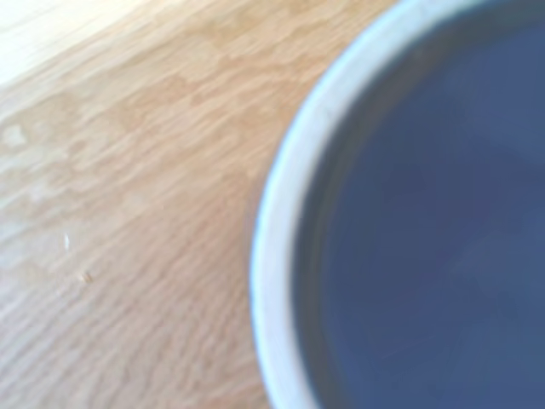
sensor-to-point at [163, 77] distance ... 0.178 meters
